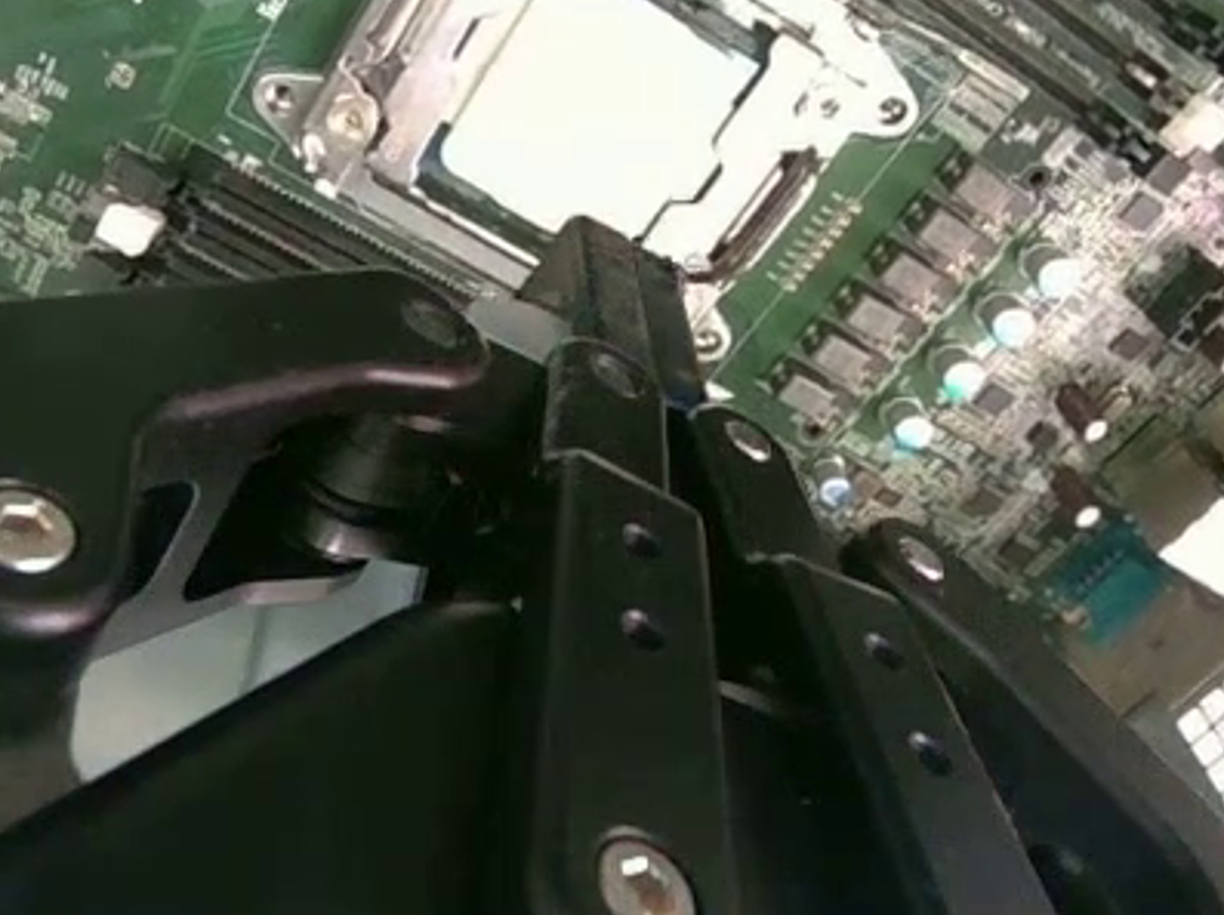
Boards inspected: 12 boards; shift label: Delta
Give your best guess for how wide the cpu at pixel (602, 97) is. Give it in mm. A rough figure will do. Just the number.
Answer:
45
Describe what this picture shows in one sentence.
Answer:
A black robotic gripper is held over a green computer circuit board that has a large processor socket and many small electronic components.
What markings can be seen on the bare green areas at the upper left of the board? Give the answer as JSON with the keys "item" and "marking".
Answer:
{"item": "green board", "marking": "thin pale printed lines and small white marks"}
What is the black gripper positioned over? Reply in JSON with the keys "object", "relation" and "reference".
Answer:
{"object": "black gripper", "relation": "over", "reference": "green circuit board"}
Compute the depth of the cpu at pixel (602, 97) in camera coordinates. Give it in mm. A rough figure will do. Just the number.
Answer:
213
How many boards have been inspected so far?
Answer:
12 boards have been inspected.
